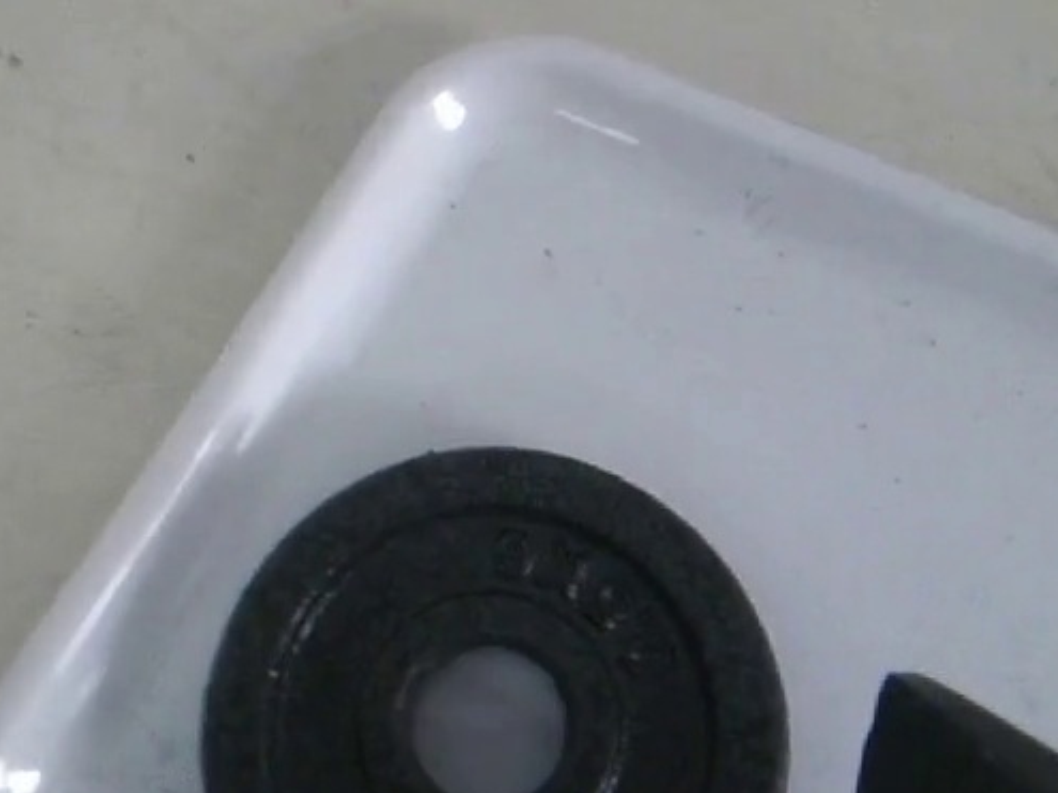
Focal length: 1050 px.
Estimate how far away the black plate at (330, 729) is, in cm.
15.0
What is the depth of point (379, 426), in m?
0.183
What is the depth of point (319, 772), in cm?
15.3
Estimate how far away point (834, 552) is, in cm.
17.1
